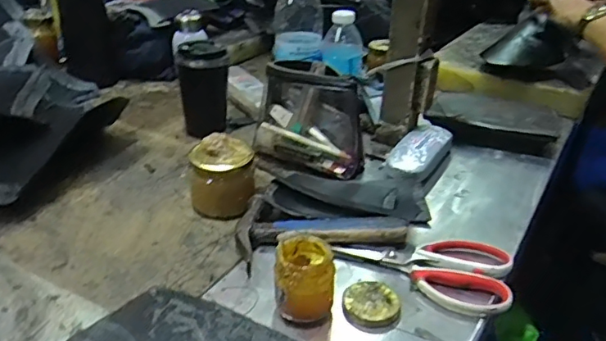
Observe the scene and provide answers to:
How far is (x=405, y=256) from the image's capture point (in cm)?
62.2

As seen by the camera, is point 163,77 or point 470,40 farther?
point 470,40

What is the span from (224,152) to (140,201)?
0.148 meters

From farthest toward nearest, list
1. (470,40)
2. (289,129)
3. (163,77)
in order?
(470,40) > (163,77) > (289,129)

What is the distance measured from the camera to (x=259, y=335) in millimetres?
473

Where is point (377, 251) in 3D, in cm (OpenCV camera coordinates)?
(8.6, 9.4, 63.2)

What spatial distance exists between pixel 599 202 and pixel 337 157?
596 millimetres

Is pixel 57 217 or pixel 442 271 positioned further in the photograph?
pixel 57 217

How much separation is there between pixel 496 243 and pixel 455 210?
0.226ft

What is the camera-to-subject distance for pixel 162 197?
2.464 feet

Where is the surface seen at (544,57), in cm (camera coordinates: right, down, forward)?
(47.6, -22.2, 106.6)

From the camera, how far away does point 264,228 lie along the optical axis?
25.63 inches

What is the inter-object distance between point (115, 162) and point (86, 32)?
0.387m

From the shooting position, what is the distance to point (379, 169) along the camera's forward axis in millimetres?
804

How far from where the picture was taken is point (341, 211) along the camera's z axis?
68.5 centimetres

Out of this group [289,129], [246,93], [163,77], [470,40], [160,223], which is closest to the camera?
[160,223]

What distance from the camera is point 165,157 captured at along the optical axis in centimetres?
84.5

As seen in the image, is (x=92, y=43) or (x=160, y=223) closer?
(x=160, y=223)

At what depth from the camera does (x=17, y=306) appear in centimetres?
50.1

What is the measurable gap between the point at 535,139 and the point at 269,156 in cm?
41.9

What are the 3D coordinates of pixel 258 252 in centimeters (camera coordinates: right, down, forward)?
(-5.2, 9.7, 63.5)

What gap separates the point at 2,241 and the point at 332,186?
417 millimetres

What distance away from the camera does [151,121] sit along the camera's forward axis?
94.6cm
